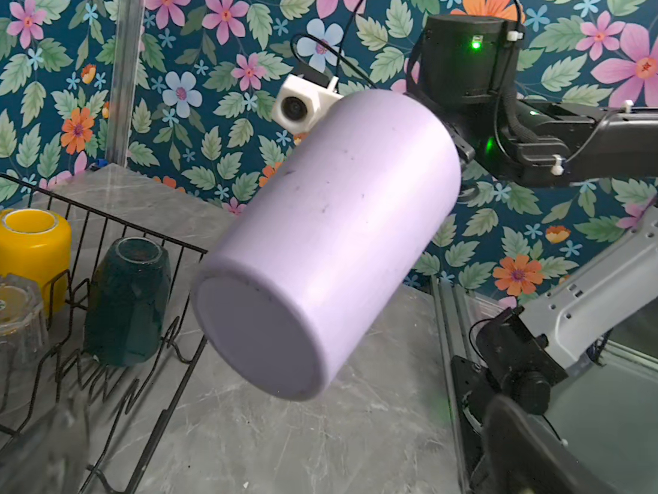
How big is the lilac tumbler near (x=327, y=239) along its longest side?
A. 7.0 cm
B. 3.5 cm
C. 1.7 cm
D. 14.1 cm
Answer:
D
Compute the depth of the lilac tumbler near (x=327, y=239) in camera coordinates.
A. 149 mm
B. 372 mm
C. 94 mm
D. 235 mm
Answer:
A
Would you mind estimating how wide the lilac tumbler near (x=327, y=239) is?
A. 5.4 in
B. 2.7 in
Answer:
B
